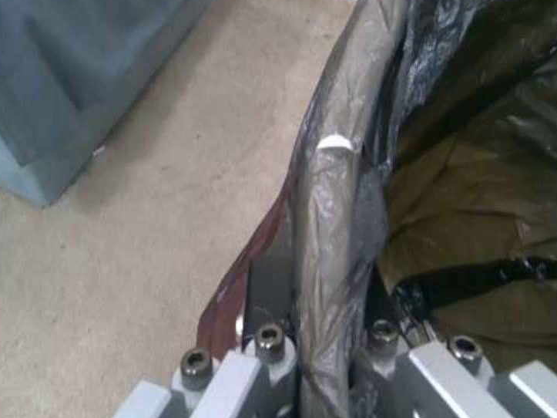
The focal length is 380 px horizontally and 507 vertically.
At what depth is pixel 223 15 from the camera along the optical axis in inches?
36.23

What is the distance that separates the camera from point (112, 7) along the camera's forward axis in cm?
50.7

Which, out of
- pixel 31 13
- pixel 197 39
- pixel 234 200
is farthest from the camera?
pixel 197 39

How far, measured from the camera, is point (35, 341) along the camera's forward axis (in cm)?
45.4

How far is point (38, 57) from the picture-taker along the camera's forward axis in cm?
41.2

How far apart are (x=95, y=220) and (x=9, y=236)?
0.118 meters

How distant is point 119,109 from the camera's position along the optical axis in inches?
26.58

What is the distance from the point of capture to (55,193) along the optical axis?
0.571m

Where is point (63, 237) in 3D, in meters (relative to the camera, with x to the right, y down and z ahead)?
(-0.311, 0.031, 0.542)

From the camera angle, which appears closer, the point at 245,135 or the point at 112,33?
the point at 112,33

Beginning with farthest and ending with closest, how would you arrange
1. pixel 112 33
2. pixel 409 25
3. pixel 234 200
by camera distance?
pixel 234 200, pixel 112 33, pixel 409 25

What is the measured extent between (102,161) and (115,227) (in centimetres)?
12.0

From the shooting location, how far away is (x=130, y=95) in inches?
27.62

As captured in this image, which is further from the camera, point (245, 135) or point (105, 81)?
point (245, 135)

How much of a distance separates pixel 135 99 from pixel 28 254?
298 mm

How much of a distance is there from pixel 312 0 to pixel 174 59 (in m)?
0.400

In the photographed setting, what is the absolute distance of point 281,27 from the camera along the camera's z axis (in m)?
0.920

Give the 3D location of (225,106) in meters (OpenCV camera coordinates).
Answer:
(-0.102, -0.145, 0.735)

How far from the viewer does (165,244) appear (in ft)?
1.808

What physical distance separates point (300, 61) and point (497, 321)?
699 millimetres

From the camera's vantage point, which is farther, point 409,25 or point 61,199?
point 61,199

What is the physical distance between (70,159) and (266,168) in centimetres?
31.2

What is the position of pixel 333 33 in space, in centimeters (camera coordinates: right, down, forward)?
(13.2, -31.2, 92.5)
